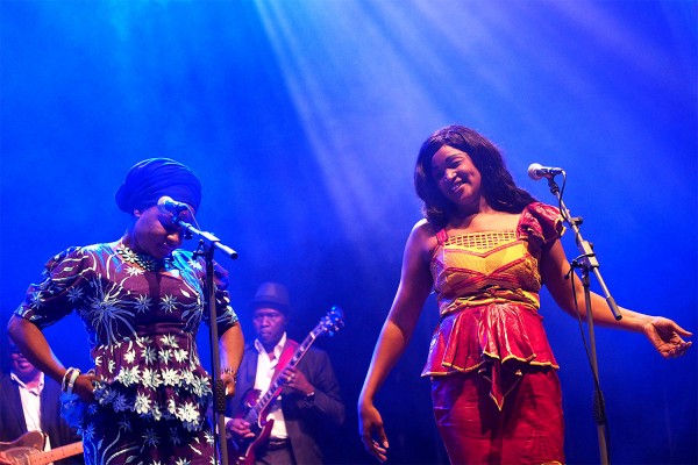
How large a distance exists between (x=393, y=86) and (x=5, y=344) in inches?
157

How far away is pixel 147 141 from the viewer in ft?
22.8

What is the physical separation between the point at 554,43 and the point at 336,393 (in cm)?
358

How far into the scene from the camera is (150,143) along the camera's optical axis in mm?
6973

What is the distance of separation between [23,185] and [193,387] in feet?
14.0

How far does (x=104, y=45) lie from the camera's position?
690 centimetres

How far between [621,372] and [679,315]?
69 cm

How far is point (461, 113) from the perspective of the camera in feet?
23.3

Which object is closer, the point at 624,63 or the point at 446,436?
the point at 446,436

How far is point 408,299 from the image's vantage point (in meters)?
3.20

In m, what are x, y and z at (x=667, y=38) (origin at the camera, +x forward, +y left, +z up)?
(6.65, -2.69, 1.64)

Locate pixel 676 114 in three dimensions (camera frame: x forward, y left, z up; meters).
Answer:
(6.65, -2.76, 1.00)

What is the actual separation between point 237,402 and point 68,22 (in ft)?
11.7

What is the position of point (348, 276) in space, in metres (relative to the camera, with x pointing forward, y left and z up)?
(7.42, 0.01, -0.41)

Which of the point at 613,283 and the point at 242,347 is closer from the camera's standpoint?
the point at 242,347

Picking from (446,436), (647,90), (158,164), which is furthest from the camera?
(647,90)

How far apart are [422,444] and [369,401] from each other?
4.24 meters

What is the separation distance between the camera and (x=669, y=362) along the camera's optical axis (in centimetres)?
671

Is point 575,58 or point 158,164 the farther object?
point 575,58

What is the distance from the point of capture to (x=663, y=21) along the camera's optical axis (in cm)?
667

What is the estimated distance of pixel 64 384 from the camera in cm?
283

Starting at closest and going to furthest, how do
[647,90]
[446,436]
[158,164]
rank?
[446,436], [158,164], [647,90]

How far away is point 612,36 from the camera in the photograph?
6738 mm
